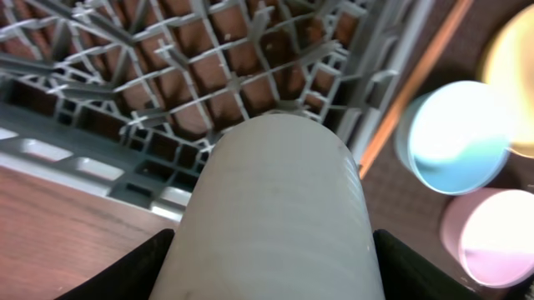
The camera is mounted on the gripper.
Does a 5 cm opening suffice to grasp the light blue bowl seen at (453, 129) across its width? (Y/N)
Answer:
N.
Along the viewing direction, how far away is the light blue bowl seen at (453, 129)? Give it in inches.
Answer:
12.9 in.
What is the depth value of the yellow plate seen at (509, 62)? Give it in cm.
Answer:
32.4 cm.
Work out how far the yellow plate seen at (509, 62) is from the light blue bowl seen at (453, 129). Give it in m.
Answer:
0.103 m.
